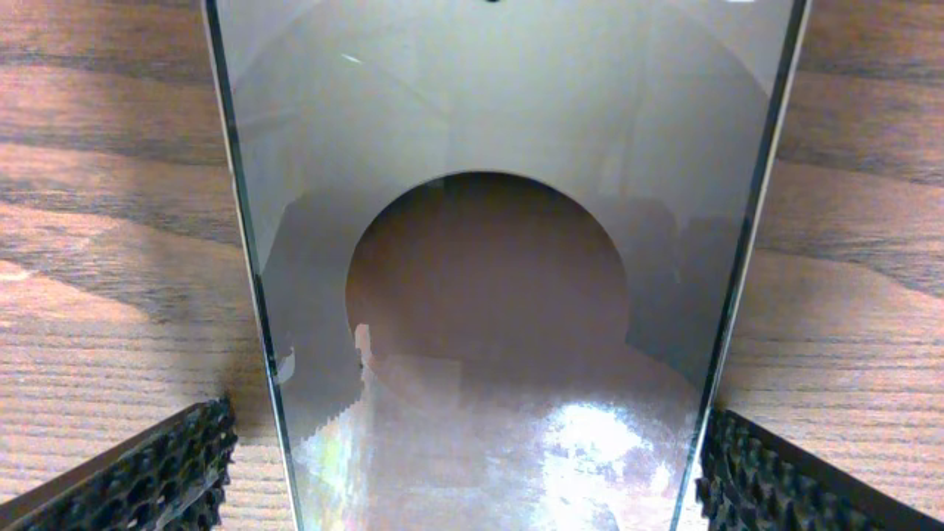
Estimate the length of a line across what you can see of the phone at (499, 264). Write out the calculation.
Real span ~ 8.1 cm
Edges: (248, 264), (745, 264)
Span in pixels = 745 - 248 = 497 px
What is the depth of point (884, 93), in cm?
7.1
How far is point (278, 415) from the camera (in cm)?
9.0
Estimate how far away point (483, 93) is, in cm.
6.8
